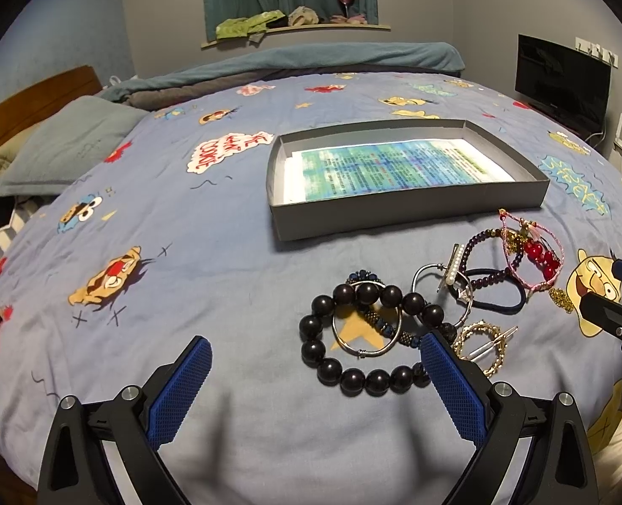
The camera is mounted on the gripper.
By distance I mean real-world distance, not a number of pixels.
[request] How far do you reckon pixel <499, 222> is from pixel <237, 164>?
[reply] Close to 33.5 cm.
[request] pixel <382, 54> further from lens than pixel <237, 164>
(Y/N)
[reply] Y
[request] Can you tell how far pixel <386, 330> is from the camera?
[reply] About 15.8 cm.
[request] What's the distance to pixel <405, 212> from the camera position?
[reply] 20.3 cm.
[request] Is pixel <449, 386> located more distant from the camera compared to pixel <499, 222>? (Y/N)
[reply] N
